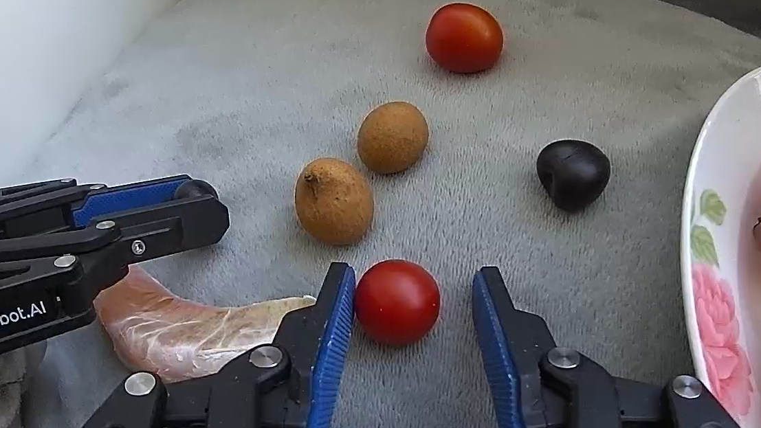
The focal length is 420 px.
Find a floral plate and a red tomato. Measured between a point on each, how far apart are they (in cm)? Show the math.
Floral plate: pixel (744, 301), depth ~ 8.9 cm
Red tomato: pixel (461, 35), depth ~ 17.0 cm
Gap across the image ~ 12.0 cm
Depth gap = 17.0 - 8.9 = 8.1 cm
Straight-line distance = sqrt(gap across the image**2 + depth gap**2) = sqrt(12.0**2 + 8.1**2) = 14.5 cm
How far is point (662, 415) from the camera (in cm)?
5.9
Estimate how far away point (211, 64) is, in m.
0.229
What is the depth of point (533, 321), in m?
0.092
